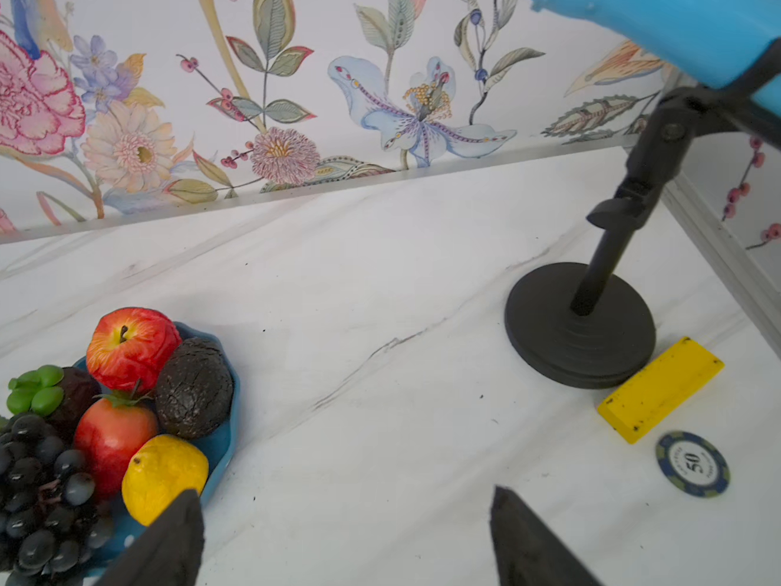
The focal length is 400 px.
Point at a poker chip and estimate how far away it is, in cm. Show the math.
Pixel: (694, 467)
Edges: (673, 483), (712, 444)
Span in the image = √((712 - 673)² + (483 - 444)²) = 55 px
Actual span ≈ 4.0 cm
Distance from the camera = focal length · actual span / span in the image = 400 · 4.0 / 55 = 29.1 cm
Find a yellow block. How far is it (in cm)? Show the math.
Pixel: (686, 366)
Edges: (613, 426), (705, 349)
Span in the image = √((705 - 613)² + (426 - 349)²) = 120 px
Actual span ≈ 9.3 cm
Distance from the camera = focal length · actual span / span in the image = 400 · 9.3 / 120 = 31.0 cm
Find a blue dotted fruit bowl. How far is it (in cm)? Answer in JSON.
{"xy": [214, 445], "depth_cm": 32.5}
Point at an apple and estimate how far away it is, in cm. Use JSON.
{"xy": [136, 339], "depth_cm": 32.5}
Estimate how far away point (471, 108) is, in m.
0.472
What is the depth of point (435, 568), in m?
0.263
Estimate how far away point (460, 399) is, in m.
0.325
